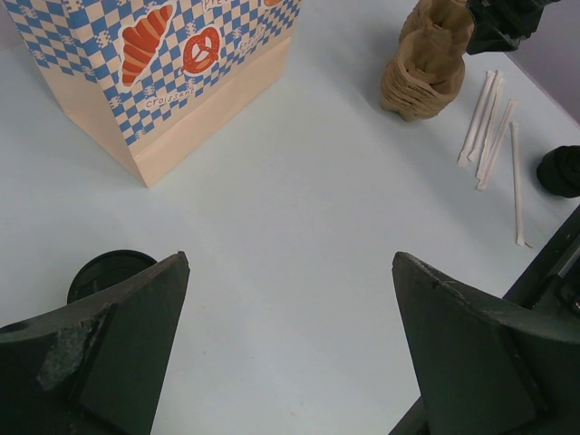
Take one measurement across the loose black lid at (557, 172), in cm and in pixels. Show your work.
Physical size ≈ 7.9 cm
Edge pixels: (557, 148), (557, 195)
Apparent size = 195 - 148 = 47 px
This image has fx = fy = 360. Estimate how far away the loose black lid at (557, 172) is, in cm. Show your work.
Distance from the camera = focal length · physical size / apparent size = 360 · 7.9 / 47 = 60.5 cm
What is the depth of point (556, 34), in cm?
69.6
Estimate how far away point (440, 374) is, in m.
0.102
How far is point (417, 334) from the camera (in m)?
0.121
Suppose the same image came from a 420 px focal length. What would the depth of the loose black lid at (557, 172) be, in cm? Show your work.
Distance from the camera = focal length · physical size / apparent size = 420 · 7.9 / 47 = 70.6 cm
